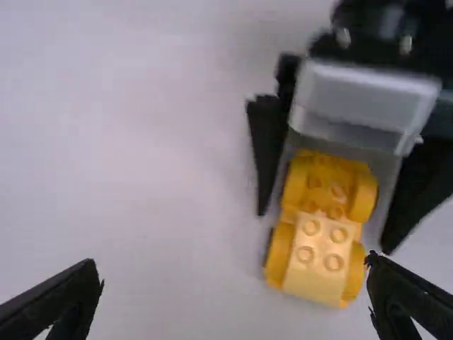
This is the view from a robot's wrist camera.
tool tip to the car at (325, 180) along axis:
9.6 cm
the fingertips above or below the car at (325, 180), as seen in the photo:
Below
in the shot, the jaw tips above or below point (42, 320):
Above
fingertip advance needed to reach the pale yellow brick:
5.2 cm
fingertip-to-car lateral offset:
6.3 cm right
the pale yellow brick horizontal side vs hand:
Right
